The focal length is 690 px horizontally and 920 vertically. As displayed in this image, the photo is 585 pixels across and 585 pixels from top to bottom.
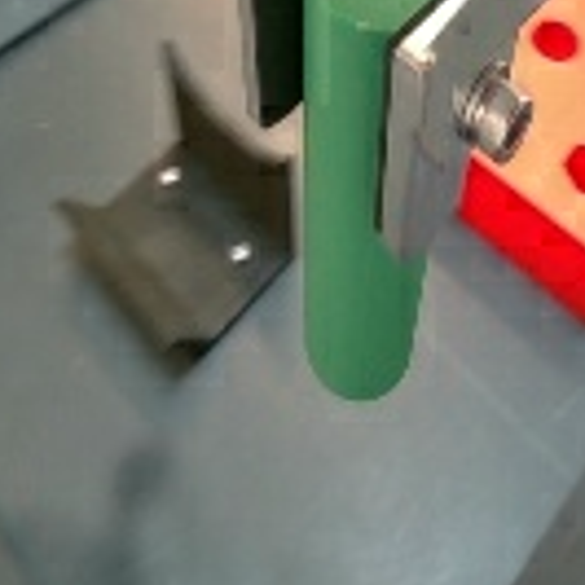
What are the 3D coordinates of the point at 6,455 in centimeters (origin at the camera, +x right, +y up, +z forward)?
(-17.2, -7.3, 41.9)

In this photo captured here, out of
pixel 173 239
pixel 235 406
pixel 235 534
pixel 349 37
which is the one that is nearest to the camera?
pixel 349 37

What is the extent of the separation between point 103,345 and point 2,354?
6.6cm

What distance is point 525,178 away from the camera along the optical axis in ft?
1.422

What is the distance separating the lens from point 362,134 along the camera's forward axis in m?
0.132

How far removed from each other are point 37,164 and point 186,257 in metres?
0.142

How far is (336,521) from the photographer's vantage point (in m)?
0.392

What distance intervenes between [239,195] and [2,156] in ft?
0.634

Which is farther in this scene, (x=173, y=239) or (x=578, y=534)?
(x=173, y=239)

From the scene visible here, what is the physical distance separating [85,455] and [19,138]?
0.219 m

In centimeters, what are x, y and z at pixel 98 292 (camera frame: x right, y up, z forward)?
(-13.0, 0.0, 46.8)

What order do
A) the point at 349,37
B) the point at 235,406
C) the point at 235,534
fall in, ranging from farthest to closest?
the point at 235,406 > the point at 235,534 > the point at 349,37

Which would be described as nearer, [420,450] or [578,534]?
[578,534]

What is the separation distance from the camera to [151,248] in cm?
47.5

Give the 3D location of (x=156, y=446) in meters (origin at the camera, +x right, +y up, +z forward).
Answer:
(-0.082, -0.069, 0.417)

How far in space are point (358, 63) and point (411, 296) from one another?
0.062m

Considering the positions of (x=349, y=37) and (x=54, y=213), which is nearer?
(x=349, y=37)

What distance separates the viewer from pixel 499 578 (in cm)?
37.5

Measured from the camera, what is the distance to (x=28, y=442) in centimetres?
42.2

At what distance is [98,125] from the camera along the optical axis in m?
0.539

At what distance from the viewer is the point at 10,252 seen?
19.17 inches

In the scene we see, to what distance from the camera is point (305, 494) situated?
40.0cm

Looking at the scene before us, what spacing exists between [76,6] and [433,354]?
39.1 centimetres
